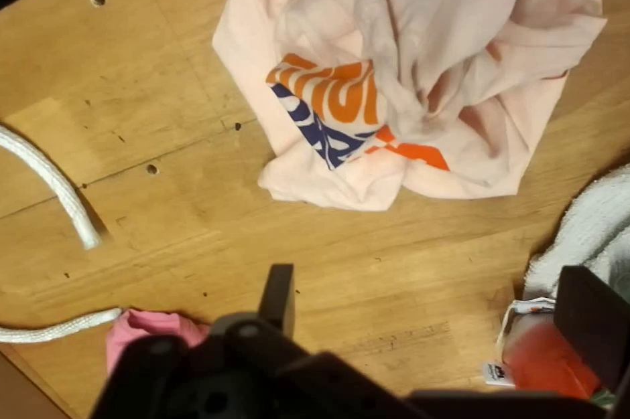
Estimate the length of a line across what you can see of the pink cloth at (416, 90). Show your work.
True span ≈ 21.3 cm
Edge pixels: (240, 90), (561, 90)
Span in pixels = 561 − 240 = 321 px
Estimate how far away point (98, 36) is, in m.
0.360
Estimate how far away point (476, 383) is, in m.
0.477
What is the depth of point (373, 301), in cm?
44.6
